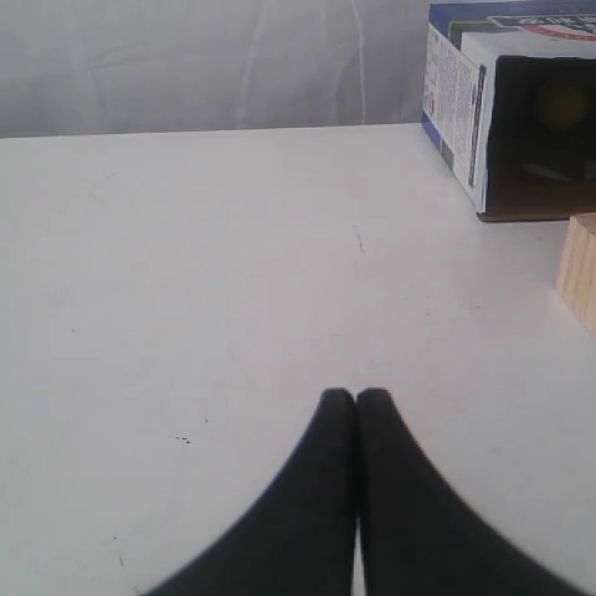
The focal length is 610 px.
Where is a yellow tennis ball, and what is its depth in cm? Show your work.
Position in the image: (561, 102)
Opposite edges: (535, 106), (589, 106)
Apparent size = 589 − 535 = 54 px
Actual size ≈ 4.2 cm
Depth = focal length × actual size / apparent size = 610 × 4.2 / 54 = 47.4 cm
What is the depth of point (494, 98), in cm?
44.1
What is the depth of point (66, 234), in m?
0.482
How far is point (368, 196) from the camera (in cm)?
54.1
